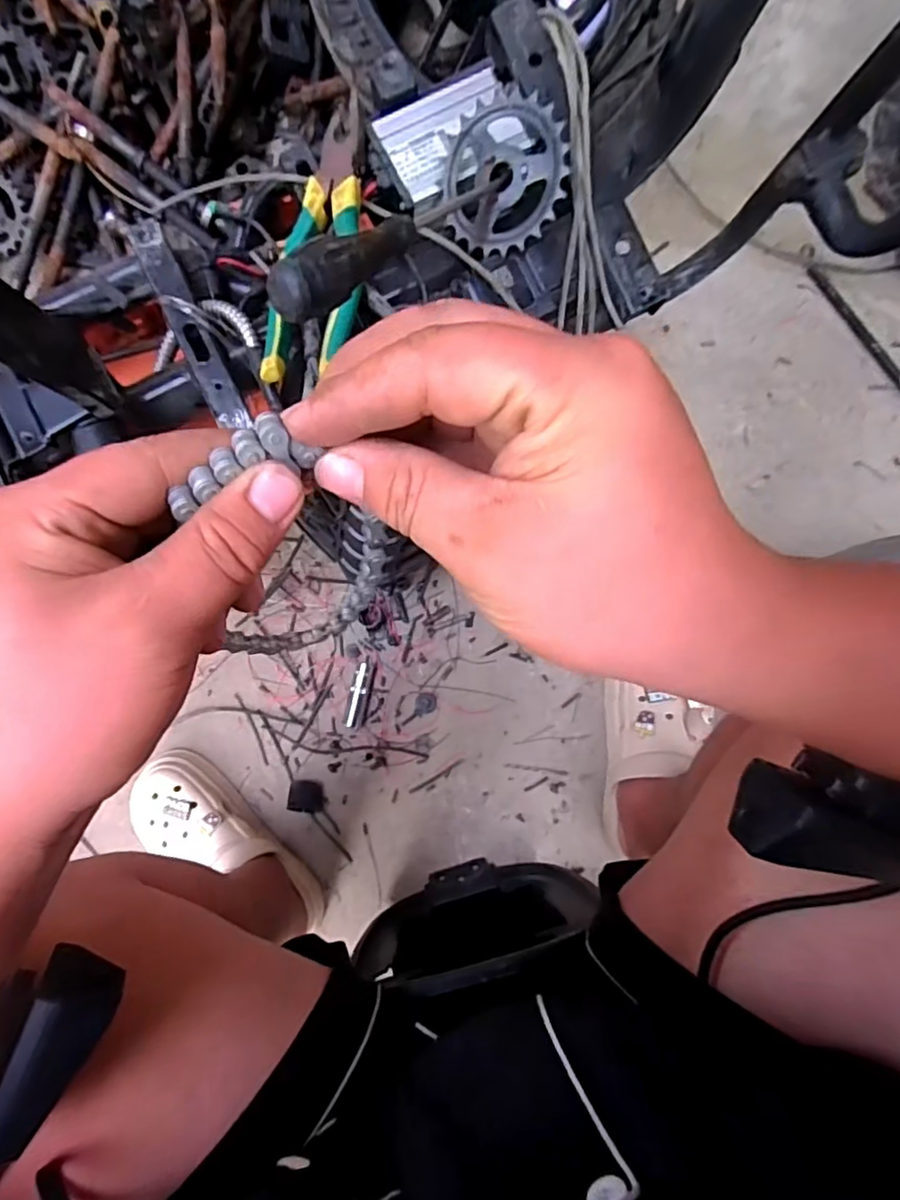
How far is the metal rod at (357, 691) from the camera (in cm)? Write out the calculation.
Edges: (366, 660), (352, 729)
Actual span ≈ 8.6 cm
Apparent span = √((366 - 352)² + (729 - 660)²) = 70 px
Focal length ≈ 610 px
Depth = focal length · actual span / apparent span = 610 · 8.6 / 70 = 74.9 cm
